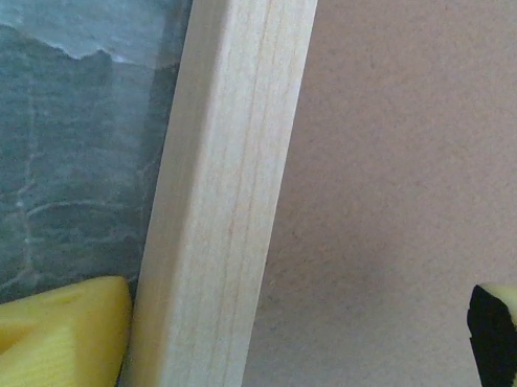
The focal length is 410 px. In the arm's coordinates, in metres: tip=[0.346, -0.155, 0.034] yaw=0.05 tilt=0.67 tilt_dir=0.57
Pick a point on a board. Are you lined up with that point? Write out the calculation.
Board: pixel (458, 112)
Spot straight below the gripper: (256, 273)
Error right in the image ≈ 0.081 m
Error up in the image ≈ 0.040 m
Image right, in the arm's axes = (cos(yaw), sin(yaw)) = (cos(0.05), sin(0.05)) = (0.999, 0.050)
Image up, in the arm's axes = (-sin(yaw), cos(yaw)) = (-0.050, 0.999)
Move = error right · image right + error up · image up = 0.081 · (0.999, 0.050) + 0.040 · (-0.050, 0.999) = (0.079, 0.044) m
Goal = tip + move = (0.346, -0.155) + (0.079, 0.044) = (0.425, -0.111) m
Length of the move = √(0.079² + 0.044²) = 0.090 m
Lined up (within 0.02 m)? 0.090 ≥ 0.02, so no
